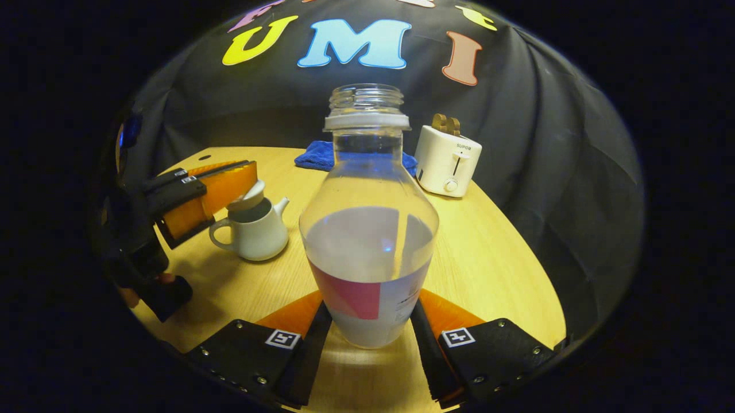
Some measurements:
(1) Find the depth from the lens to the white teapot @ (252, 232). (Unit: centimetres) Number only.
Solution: 18.3
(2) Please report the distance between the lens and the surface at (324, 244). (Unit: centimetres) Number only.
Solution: 6.9
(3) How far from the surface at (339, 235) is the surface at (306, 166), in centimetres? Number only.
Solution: 43.2
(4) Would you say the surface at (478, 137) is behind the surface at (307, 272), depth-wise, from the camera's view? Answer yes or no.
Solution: yes
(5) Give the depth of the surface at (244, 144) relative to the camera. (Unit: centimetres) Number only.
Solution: 55.0
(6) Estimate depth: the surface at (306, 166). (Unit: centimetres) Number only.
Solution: 44.5
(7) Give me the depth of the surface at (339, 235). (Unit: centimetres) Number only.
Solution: 6.7
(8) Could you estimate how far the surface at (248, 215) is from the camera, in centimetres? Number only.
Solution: 17.4
